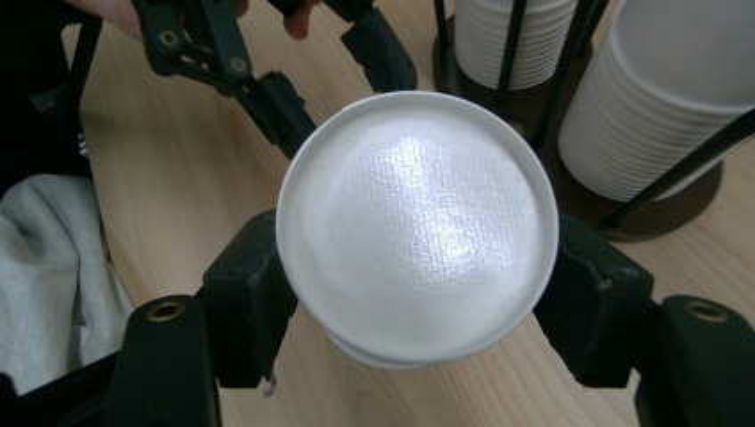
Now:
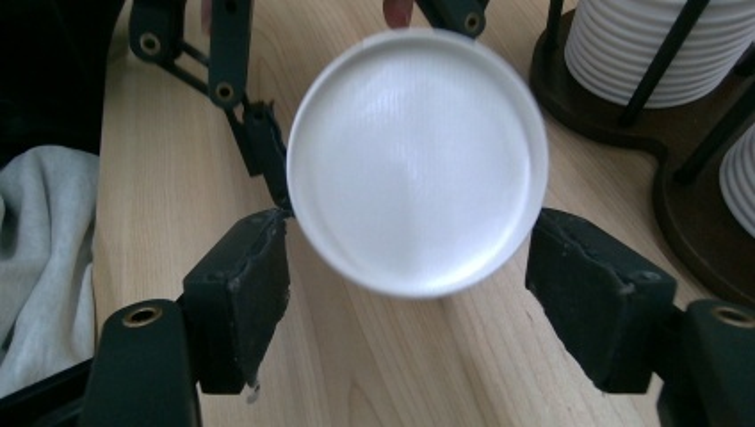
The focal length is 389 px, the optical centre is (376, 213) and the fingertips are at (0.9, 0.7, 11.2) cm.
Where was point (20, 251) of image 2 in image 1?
[50, 254]
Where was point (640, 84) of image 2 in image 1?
[501, 71]
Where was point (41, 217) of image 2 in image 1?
[58, 229]
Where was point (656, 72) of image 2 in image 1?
[508, 59]
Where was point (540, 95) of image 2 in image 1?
[440, 84]
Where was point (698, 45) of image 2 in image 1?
[532, 34]
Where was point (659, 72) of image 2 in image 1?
[510, 58]
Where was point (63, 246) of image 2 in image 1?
[89, 248]
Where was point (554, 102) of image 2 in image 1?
[450, 89]
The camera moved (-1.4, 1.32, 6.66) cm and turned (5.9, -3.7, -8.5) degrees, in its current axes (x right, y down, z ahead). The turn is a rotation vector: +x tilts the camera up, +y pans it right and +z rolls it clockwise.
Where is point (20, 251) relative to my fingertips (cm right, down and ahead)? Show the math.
In image 1: (50, 254)
Lens distortion: small
With the camera's turn undone = (50, 254) rotated by (-5.9, 3.7, 8.5) degrees = (83, 247)
Parallax in x = 83 - 20 = 63 px
Pixels from centre = 83 - 376 = -293 px
Depth = (focal length · move right - pixels from centre · move ahead) / parallax = (389 · (-1.4) - (-293) · 6.66) / 63 = (-544.6 - (-1951.38)) / 63 = 1406.78 / 63 = 22.3 cm
Right of the camera ≈ -20.7 cm
Down from the camera ≈ 2.2 cm
Offset = (right, down, depth) - fingertips = (-20.7, 2.2, 22.3) - (0.9, 0.7, 11.2) = (-21.6, 1.5, 11.1) cm
Between the fingers? no
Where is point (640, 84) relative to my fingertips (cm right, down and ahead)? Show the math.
In image 1: (501, 71)
Lens distortion: small
With the camera's turn undone = (501, 71) rotated by (-5.9, 3.7, 8.5) degrees = (542, 133)
Parallax in x = 542 - 640 = -98 px
Pixels from centre = 542 - 376 = 166 px
Depth = (focal length · move right - pixels from centre · move ahead) / parallax = (389 · (-1.4) - 166 · 6.66) / (-98) = (-544.6 - 1105.56) / (-98) = -1650.16 / (-98) = 16.8 cm
Right of the camera ≈ 11.5 cm
Down from the camera ≈ -5.7 cm
Offset = (right, down, depth) - fingertips = (11.5, -5.7, 16.8) - (0.9, 0.7, 11.2) = (10.6, -6.4, 5.6) cm
Between the fingers? no
